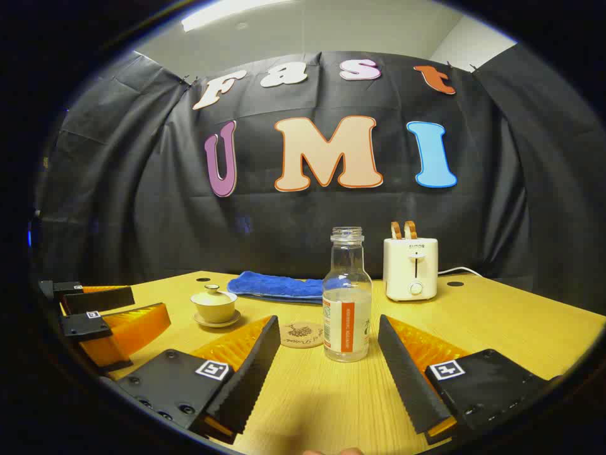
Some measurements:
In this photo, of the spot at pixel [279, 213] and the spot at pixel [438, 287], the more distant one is the spot at pixel [279, 213].
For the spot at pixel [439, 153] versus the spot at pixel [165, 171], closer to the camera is the spot at pixel [439, 153].
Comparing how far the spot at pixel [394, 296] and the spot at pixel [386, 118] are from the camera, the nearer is the spot at pixel [394, 296].
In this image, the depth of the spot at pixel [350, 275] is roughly 21.4 cm.
